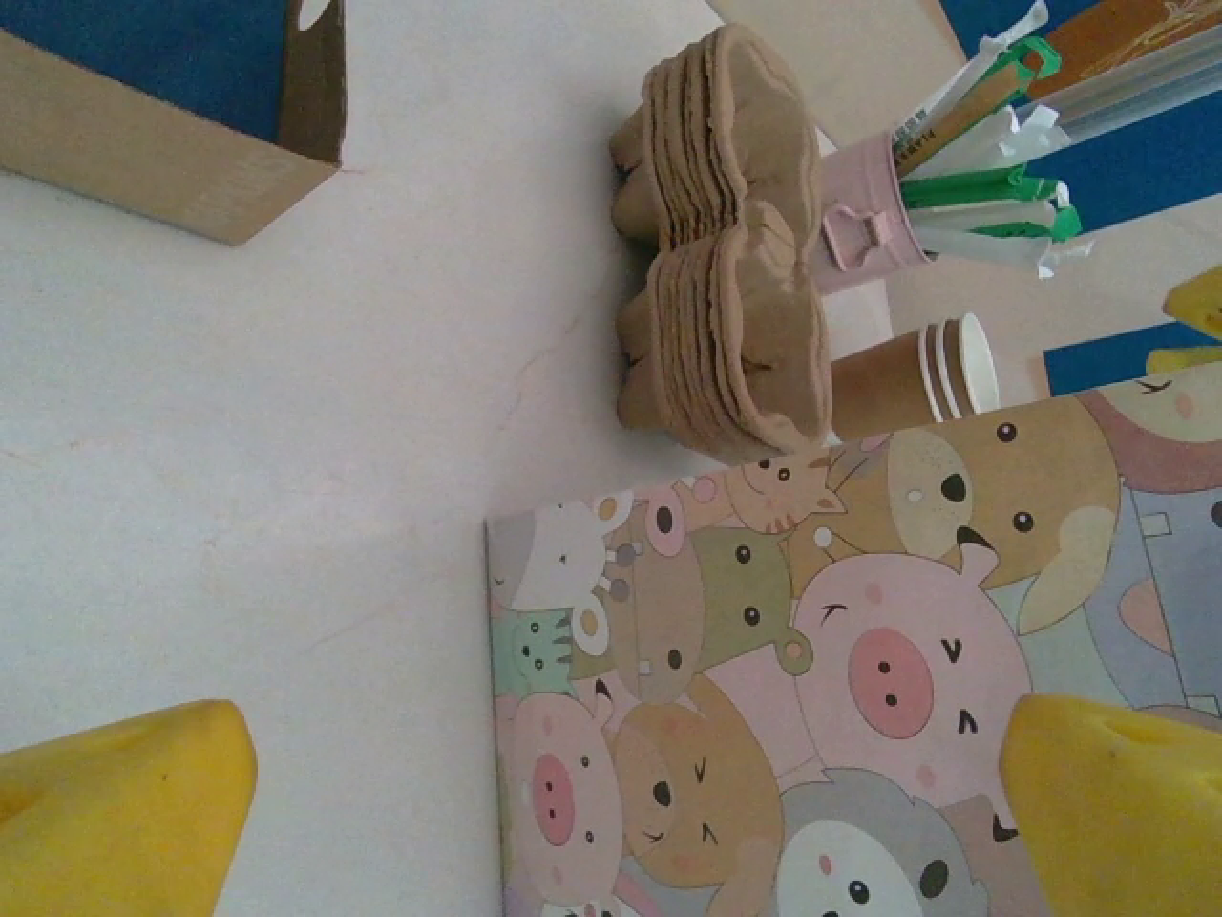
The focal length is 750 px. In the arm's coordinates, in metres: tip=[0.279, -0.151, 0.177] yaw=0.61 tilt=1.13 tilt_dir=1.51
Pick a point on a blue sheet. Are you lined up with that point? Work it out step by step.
Blue sheet: at (205, 56)
Spot straight below the gripper: (114, 730)
Error right in the image ≈ -0.020 m (measured in the arm's xy plane; from this camera angle, the point appears right of the landing spot)
Error up in the image ≈ 0.190 m
Image right, in the arm's axes = (cos(yaw), sin(yaw)) = (cos(0.61), sin(0.61)) = (0.820, 0.573)
Image up, in the arm's axes = (-sin(yaw), cos(yaw)) = (-0.573, 0.820)
Move = error right × image right + error up × image up = -0.020 × (0.820, 0.573) + 0.190 × (-0.573, 0.820) = (-0.125, 0.144) m
New position = tip + move = (0.279, -0.151) + (-0.125, 0.144) = (0.154, -0.007) m
Distance to move = √((-0.125)² + 0.144²) = 0.191 m
Lined up (within 0.02 m)? 0.191 ≥ 0.02, so no
